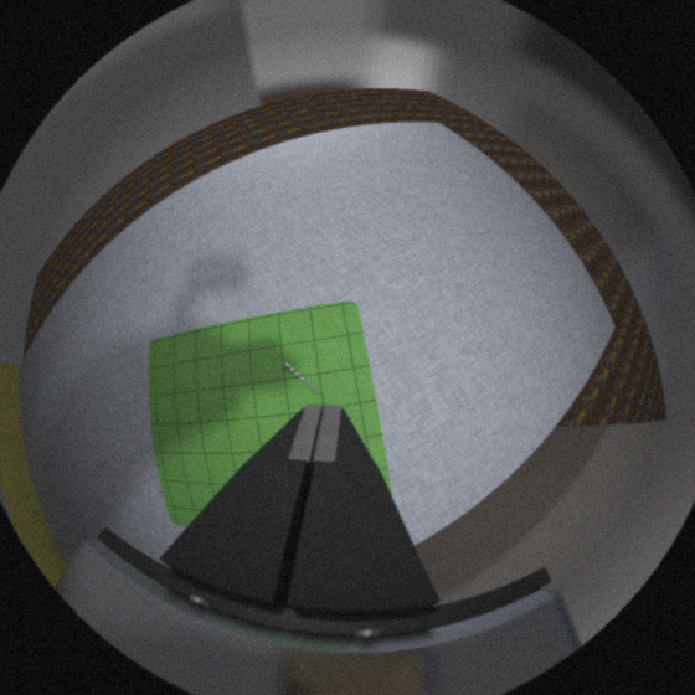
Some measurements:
What depth would a depth sensor at the camera report for the surface at 499,192?
Estimated at 15.0 inches.
Which has more distance from the camera: the surface at 108,340 or the surface at 526,498?
The surface at 526,498 lies farther out.
Can you measure the surface at 200,309 to the surface at 294,247?
About 6.4 inches, straight-line.
